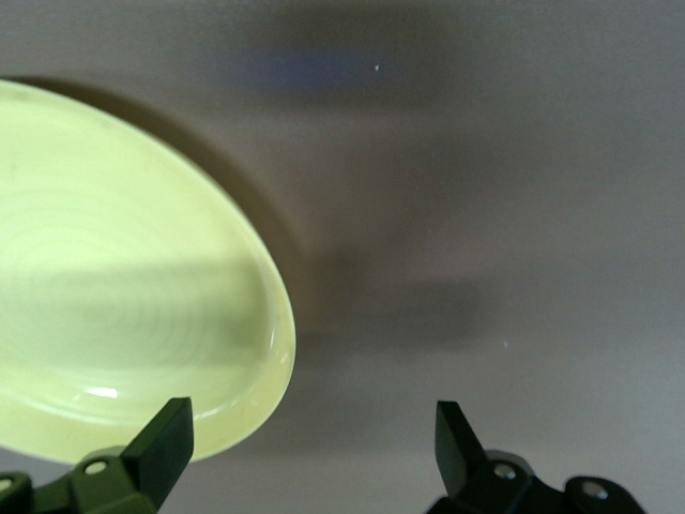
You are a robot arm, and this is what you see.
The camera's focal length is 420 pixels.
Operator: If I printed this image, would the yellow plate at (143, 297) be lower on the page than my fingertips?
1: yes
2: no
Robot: 2
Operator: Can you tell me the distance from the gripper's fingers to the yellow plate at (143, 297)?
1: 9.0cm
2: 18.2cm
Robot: 1
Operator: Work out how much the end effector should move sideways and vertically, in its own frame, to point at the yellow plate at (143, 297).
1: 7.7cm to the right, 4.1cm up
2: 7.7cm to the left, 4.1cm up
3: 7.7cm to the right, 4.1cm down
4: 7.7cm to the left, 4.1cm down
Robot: 2
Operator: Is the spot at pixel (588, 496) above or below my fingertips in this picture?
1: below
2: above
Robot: 1
